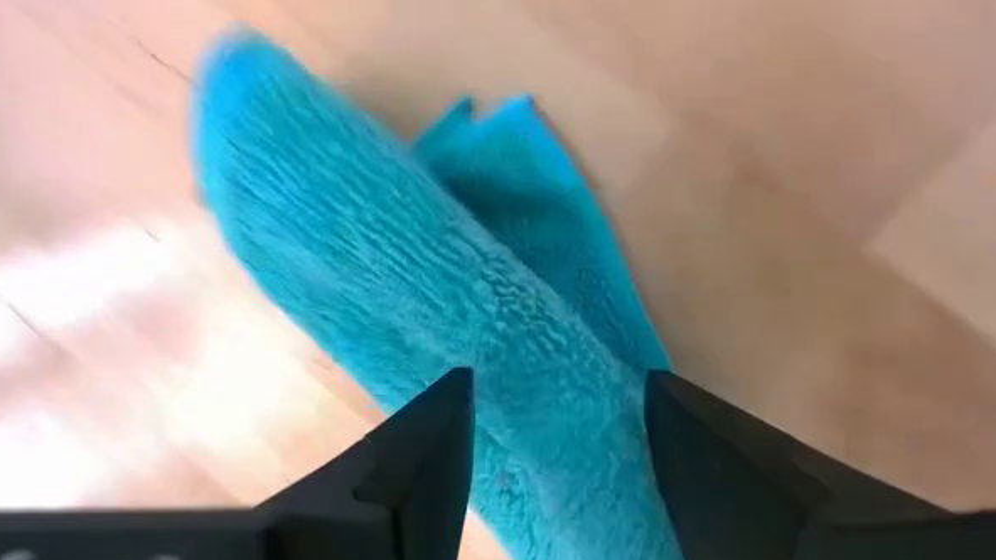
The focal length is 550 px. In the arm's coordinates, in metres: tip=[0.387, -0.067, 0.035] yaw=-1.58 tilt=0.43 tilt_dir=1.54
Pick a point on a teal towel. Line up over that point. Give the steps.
Teal towel: pixel (413, 296)
Spot straight below the gripper: (616, 345)
Error right in the image ~ -0.046 m
Error up in the image ~ 0.012 m
Image right, in the arm's axes = (cos(yaw), sin(yaw)) = (cos(-1.58), sin(-1.58)) = (-0.009, -1.000)
Image up, in the arm's axes = (-sin(yaw), cos(yaw)) = (1.000, -0.009)
Move = error right * image right + error up * image up = -0.046 * (-0.009, -1.000) + 0.012 * (1.000, -0.009) = (0.012, 0.046) m
New position = tip + move = (0.387, -0.067) + (0.012, 0.046) = (0.399, -0.021) m
Length of the move = sqrt(0.012**2 + 0.046**2) = 0.048 m
Lined up to begin with (within 0.02 m)? 0.048 >= 0.02, so no
